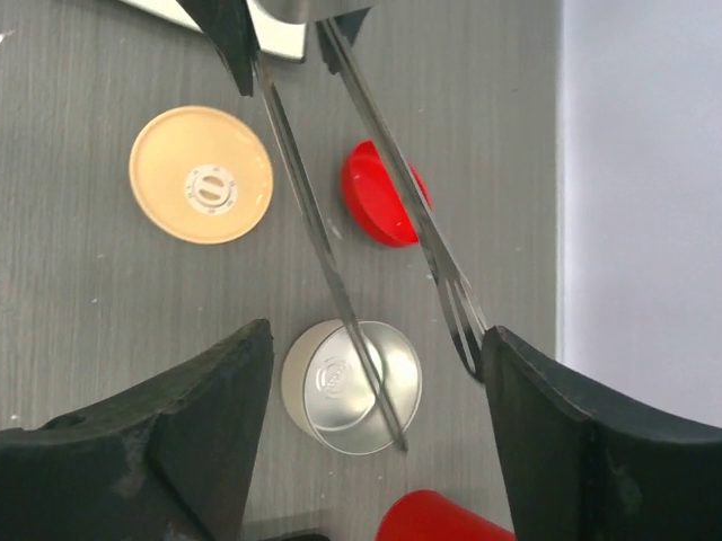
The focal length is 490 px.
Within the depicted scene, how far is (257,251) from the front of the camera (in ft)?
1.464

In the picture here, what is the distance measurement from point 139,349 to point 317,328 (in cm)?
14.8

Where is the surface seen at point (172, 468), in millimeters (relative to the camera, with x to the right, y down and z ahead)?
(-30, 32, 80)

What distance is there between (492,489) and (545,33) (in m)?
0.600

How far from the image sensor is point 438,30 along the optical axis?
56.3 cm

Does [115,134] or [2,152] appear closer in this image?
[2,152]

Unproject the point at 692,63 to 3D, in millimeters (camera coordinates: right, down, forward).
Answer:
(375, -235, 531)

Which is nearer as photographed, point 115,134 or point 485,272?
point 115,134

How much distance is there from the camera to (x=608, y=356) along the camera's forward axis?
0.596m

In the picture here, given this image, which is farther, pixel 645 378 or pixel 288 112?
pixel 645 378

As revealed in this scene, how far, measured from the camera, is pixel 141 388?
9.5 cm

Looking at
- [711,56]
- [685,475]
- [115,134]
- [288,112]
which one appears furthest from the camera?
[711,56]

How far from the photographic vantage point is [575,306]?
2.103 feet

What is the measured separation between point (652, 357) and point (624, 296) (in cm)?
7.9

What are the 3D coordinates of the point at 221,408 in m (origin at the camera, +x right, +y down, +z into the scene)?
(-0.029, 0.029, 0.103)

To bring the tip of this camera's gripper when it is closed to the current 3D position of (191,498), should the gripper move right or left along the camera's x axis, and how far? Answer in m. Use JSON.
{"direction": "left", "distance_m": 0.035}

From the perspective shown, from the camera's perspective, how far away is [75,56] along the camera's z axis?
1.265 feet

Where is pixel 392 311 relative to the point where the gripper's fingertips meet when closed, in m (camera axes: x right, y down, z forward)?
(0.029, 0.023, 0.362)

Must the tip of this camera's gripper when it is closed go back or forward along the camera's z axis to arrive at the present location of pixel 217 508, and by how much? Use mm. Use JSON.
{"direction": "back", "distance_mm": 48}

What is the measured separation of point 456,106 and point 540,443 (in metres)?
0.534

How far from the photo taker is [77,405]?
0.373m

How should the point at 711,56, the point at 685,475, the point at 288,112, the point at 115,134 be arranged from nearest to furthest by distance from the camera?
the point at 685,475 → the point at 115,134 → the point at 288,112 → the point at 711,56

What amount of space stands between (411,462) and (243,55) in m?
0.443

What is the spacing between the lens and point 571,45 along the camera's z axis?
0.670m

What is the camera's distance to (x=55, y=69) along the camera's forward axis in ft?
1.244

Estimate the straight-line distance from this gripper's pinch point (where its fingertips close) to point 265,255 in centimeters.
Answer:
31.6

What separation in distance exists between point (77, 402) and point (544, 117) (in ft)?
2.018
